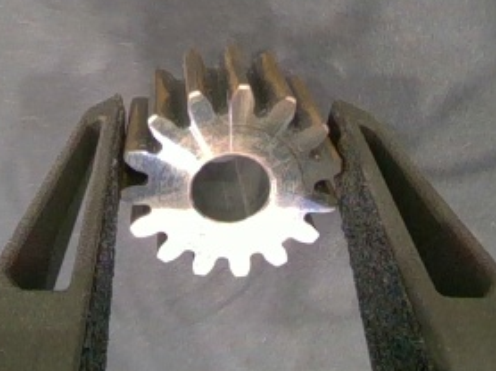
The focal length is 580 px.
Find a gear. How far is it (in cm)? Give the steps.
Location: (231, 147)
Edge pixels: (228, 264), (236, 48)
Apparent size = √((236 − 228)² + (264 − 48)²) = 216 px
Actual size ≈ 4.5 cm
Distance from the camera = focal length × actual size / apparent size = 580 × 4.5 / 216 = 12.1 cm
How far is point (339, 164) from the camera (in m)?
0.112
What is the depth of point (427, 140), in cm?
16.8
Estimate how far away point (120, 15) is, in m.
0.148
